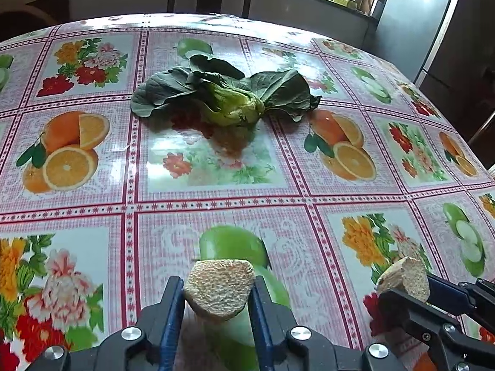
How far should the jaws open to grab the pale cut chunk near column 217, row 289? Roughly 2.7 cm.
The pale cut chunk near column 217, row 289 — depth? Its depth is about 10.2 cm.
